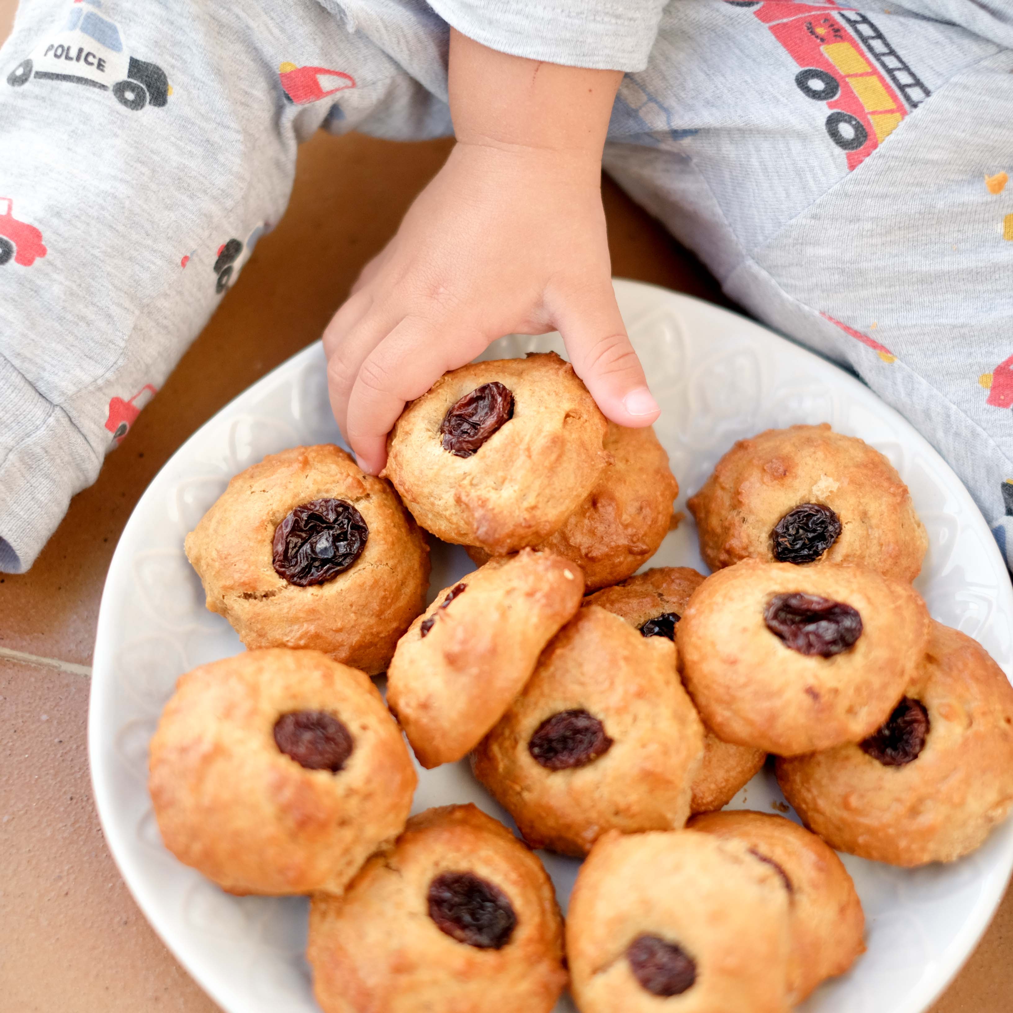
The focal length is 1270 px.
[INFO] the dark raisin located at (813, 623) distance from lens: 0.243 metres
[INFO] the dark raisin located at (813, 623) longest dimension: 0.019 metres
